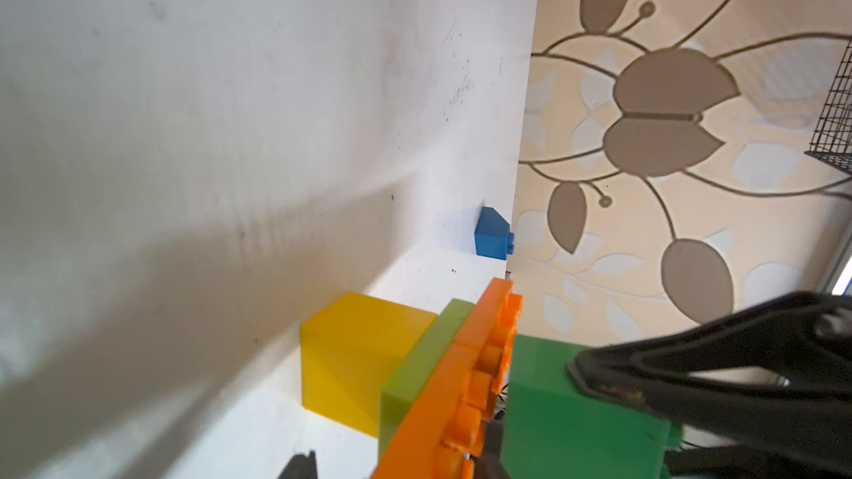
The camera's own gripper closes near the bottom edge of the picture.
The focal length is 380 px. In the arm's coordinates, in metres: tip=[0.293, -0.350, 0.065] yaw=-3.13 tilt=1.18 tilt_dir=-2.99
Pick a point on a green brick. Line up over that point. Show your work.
Green brick: pixel (579, 438)
Where the gripper would land: (251, 422)
Offset right in the picture ≈ 0.025 m
Offset up in the picture ≈ 0.004 m
Picture right, in the arm's axes = (cos(yaw), sin(yaw)) = (cos(-3.13), sin(-3.13)) = (-1.000, -0.012)
Picture up, in the arm's axes = (-sin(yaw), cos(yaw)) = (0.012, -1.000)
Move = offset right · picture right + offset up · picture up = 0.025 · (-1.000, -0.012) + 0.004 · (0.012, -1.000) = (-0.025, -0.004) m
Target = tip + move = (0.293, -0.350) + (-0.025, -0.004) = (0.268, -0.354) m
Distance to move = √((-0.025)² + (-0.004)²) = 0.025 m
Lined up already (within 0.02 m)? 0.025 ≥ 0.02, so no
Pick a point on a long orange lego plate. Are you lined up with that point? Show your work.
Long orange lego plate: pixel (419, 452)
Where the gripper would land: (251, 422)
Offset right in the picture ≈ -0.009 m (as if seen from straight overhead; perspective puts the point's pixel right of the landing spot)
Offset up in the picture ≈ 0.018 m (as if seen from straight overhead; perspective puts the point's pixel below the landing spot)
Picture right, in the arm's axes = (cos(yaw), sin(yaw)) = (cos(-3.13), sin(-3.13)) = (-1.000, -0.012)
Picture up, in the arm's axes = (-sin(yaw), cos(yaw)) = (0.012, -1.000)
Move = offset right · picture right + offset up · picture up = -0.009 · (-1.000, -0.012) + 0.018 · (0.012, -1.000) = (0.009, -0.018) m
Target = tip + move = (0.293, -0.350) + (0.009, -0.018) = (0.302, -0.368) m
Distance to move = √(0.009² + (-0.018)²) = 0.02012 m
Lined up (within 0.02 m)? 0.02012 ≥ 0.02, so no
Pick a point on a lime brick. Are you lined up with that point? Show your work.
Lime brick: pixel (413, 369)
Where the gripper would land: (251, 422)
Offset right in the picture ≈ 0.020 m
Offset up in the picture ≈ 0.015 m
Picture right, in the arm's axes = (cos(yaw), sin(yaw)) = (cos(-3.13), sin(-3.13)) = (-1.000, -0.012)
Picture up, in the arm's axes = (-sin(yaw), cos(yaw)) = (0.012, -1.000)
Move = offset right · picture right + offset up · picture up = 0.020 · (-1.000, -0.012) + 0.015 · (0.012, -1.000) = (-0.020, -0.015) m
Target = tip + move = (0.293, -0.350) + (-0.020, -0.015) = (0.273, -0.365) m
Distance to move = √((-0.020)² + (-0.015)²) = 0.025 m
Lined up (within 0.02 m)? 0.025 ≥ 0.02, so no
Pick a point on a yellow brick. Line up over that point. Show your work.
Yellow brick: pixel (353, 360)
Where the gripper would land: (251, 422)
Offset right in the picture ≈ 0.024 m
Offset up in the picture ≈ 0.010 m
Picture right, in the arm's axes = (cos(yaw), sin(yaw)) = (cos(-3.13), sin(-3.13)) = (-1.000, -0.012)
Picture up, in the arm's axes = (-sin(yaw), cos(yaw)) = (0.012, -1.000)
Move = offset right · picture right + offset up · picture up = 0.024 · (-1.000, -0.012) + 0.010 · (0.012, -1.000) = (-0.024, -0.010) m
Target = tip + move = (0.293, -0.350) + (-0.024, -0.010) = (0.269, -0.360) m
Distance to move = √((-0.024)² + (-0.010)²) = 0.026 m
Lined up already (within 0.02 m)? 0.026 ≥ 0.02, so no
